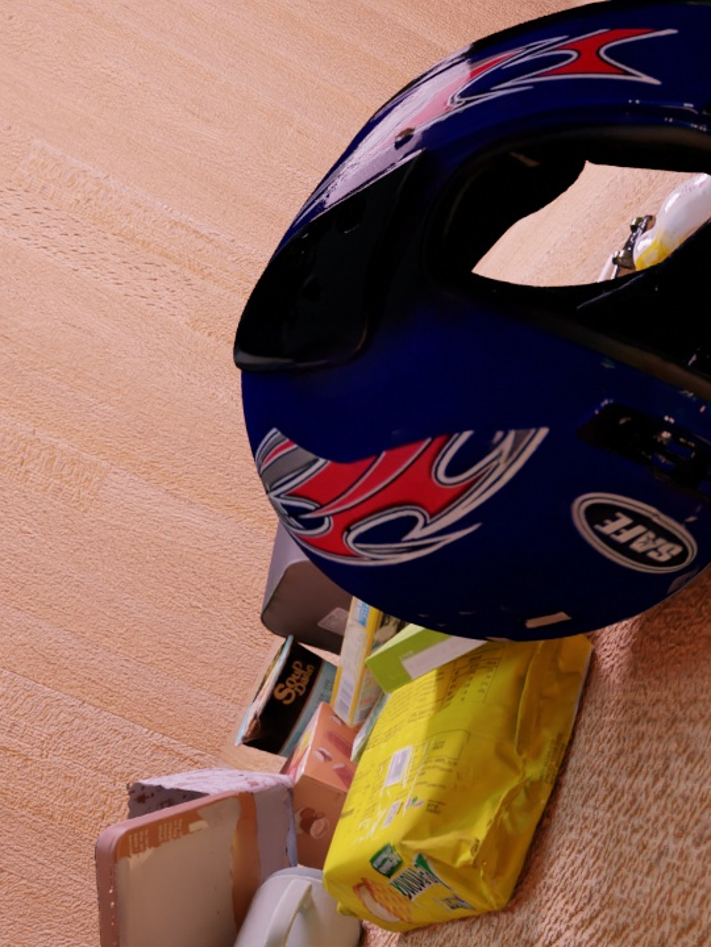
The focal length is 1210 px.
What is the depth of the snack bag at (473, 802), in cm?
72.0
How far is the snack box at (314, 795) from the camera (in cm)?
101.2
